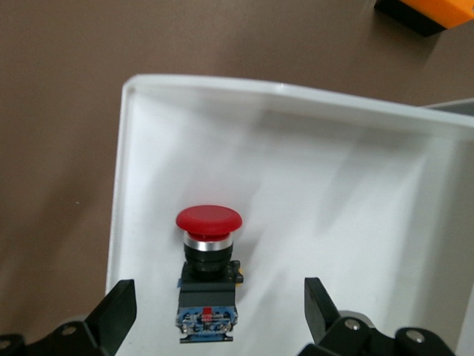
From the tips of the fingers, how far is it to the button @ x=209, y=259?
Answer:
15 mm
